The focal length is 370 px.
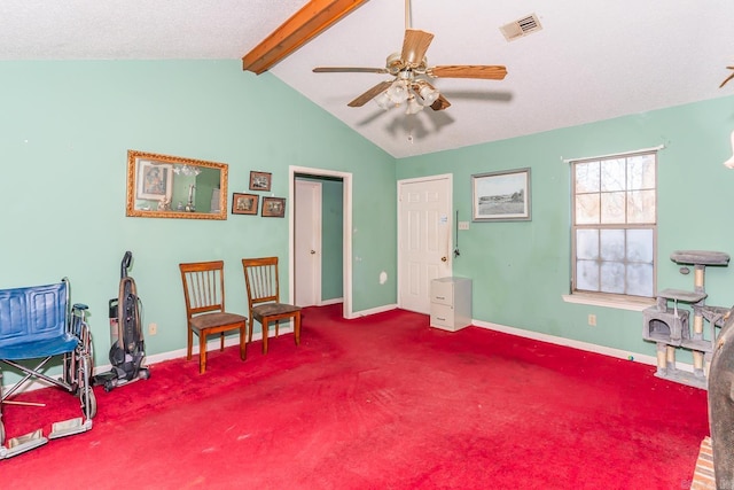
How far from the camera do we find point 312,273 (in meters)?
6.12

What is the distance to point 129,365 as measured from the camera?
3.02m

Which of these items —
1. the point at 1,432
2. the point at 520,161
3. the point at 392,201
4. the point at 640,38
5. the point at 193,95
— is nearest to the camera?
the point at 1,432

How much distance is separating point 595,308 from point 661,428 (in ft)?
5.32

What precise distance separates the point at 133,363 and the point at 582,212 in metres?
4.54

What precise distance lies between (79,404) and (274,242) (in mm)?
2279

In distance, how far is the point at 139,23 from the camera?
9.01ft

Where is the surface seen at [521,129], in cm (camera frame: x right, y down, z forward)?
(176, -132, 422)

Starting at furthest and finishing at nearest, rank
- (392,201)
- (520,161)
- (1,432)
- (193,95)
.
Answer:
(392,201) → (520,161) → (193,95) → (1,432)

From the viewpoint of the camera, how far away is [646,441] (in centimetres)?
222

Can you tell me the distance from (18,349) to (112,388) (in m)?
0.74

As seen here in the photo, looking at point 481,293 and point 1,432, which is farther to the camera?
point 481,293

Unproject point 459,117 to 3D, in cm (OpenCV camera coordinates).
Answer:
(107, -148, 429)

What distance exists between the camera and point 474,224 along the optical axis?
191 inches

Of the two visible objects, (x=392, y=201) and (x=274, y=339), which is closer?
(x=274, y=339)

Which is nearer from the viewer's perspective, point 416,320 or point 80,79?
point 80,79

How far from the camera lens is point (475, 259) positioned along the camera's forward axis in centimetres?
486

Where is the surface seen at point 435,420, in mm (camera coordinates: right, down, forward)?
(458, 1177, 2480)

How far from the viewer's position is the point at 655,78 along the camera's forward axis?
303 centimetres

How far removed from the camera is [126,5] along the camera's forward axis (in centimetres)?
248

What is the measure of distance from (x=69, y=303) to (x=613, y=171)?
5.14 meters

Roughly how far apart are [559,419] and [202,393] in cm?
262

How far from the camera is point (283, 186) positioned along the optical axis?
4.39 m
